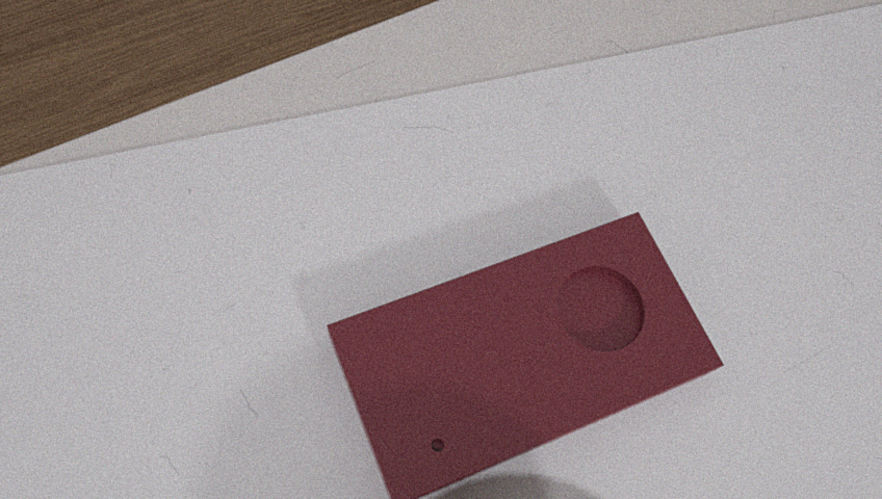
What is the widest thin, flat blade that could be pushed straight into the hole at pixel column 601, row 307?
3.2 cm
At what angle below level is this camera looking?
67°
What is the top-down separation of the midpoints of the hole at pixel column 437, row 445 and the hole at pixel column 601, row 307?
7.5 cm
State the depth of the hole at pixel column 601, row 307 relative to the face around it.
0.5 cm
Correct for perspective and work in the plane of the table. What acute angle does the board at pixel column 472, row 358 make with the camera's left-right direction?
23°
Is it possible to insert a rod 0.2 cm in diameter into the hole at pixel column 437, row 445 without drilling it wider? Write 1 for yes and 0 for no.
1
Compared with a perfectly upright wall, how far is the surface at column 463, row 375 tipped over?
90°
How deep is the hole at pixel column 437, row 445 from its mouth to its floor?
0.5 cm
